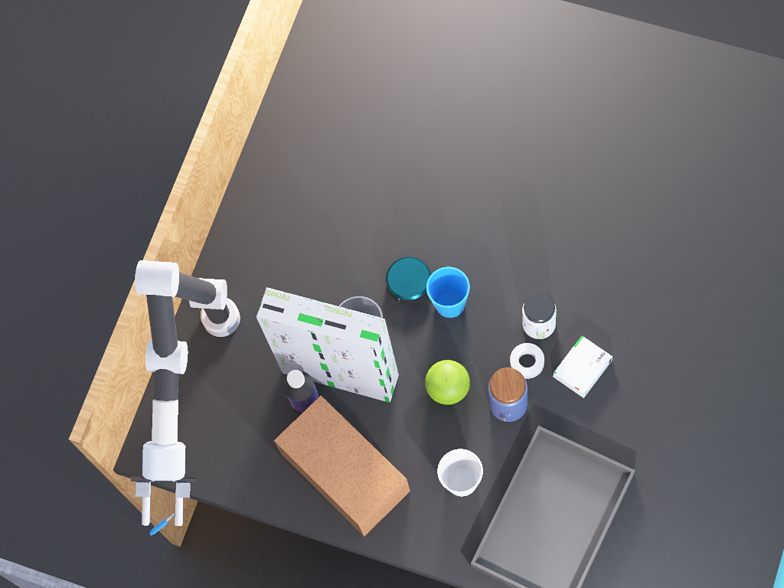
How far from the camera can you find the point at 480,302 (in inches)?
126.90

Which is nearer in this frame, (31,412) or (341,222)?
(341,222)

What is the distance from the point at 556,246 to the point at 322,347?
0.55 m

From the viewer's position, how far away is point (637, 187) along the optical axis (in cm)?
327.5

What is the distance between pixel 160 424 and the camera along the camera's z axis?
2830 millimetres

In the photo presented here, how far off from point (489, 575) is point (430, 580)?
694mm

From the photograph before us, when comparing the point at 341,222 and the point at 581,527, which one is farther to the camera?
the point at 341,222

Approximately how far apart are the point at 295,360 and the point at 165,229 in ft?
1.07

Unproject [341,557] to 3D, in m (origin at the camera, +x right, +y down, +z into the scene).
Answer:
(-0.109, 0.571, 3.755)

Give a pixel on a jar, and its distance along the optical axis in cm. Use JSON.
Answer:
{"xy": [539, 315], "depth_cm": 309.9}

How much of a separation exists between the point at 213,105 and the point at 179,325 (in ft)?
1.39

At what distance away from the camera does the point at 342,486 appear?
9.925 feet

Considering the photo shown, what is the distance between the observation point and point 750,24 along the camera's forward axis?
410.7cm

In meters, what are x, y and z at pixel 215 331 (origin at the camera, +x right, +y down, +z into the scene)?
(-0.327, 0.069, 3.209)

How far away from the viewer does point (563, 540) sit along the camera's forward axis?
3059mm

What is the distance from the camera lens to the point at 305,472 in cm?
304.2

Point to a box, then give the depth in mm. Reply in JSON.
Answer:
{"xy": [342, 465], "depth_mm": 3038}

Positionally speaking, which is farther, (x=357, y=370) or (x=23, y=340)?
(x=23, y=340)

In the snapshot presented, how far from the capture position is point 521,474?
3105 mm
